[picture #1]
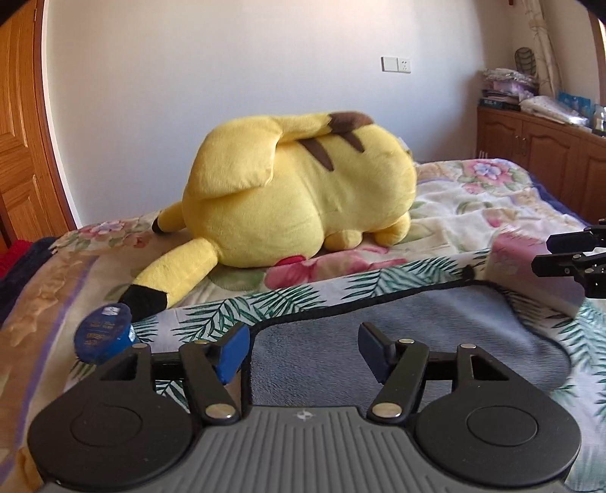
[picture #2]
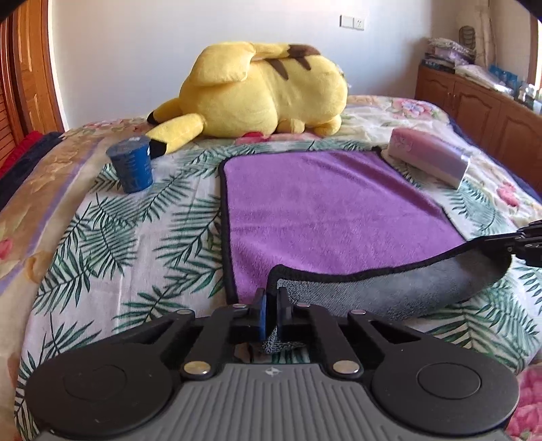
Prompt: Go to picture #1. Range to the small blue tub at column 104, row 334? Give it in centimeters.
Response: Depth: 19.4 cm.

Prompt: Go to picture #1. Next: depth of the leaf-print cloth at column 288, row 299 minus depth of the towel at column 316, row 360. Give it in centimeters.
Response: Around 8.3 cm deeper.

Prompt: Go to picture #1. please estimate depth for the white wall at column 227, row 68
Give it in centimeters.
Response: 104.5 cm, roughly.

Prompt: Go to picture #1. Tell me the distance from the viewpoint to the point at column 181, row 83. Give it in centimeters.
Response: It's 103.0 cm away.

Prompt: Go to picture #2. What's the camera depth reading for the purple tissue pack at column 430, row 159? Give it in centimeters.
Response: The camera is 35.8 cm from the purple tissue pack at column 430, row 159.

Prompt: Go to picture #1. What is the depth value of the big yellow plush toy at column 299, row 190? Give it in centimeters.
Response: Maybe 38.4 cm.

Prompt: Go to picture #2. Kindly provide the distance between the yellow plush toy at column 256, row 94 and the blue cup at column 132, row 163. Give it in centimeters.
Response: About 29.1 cm, straight-line.

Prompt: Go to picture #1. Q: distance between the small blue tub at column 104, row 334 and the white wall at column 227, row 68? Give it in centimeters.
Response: Straight line: 129.5 cm.

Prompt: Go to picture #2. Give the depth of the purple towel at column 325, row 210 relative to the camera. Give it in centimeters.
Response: Around 27.5 cm.

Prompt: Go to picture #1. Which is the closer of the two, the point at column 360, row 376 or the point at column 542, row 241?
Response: The point at column 360, row 376 is nearer.

